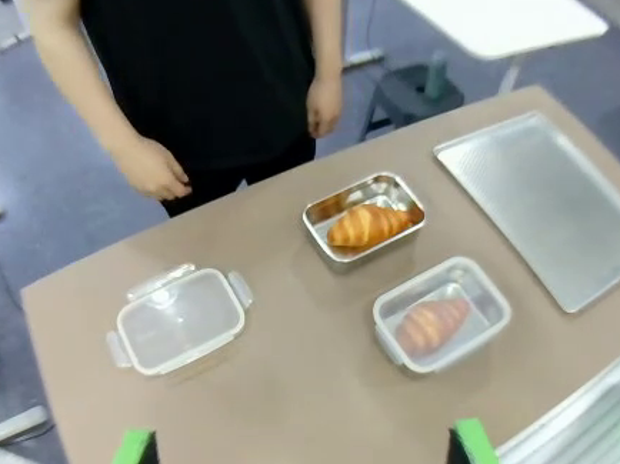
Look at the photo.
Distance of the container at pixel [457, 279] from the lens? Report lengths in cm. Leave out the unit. 80.1
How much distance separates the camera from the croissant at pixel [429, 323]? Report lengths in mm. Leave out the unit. 745
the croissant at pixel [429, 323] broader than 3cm yes
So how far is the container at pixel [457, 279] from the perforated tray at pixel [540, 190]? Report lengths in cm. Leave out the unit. 30.5
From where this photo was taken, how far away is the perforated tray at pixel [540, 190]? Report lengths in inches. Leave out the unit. 36.3
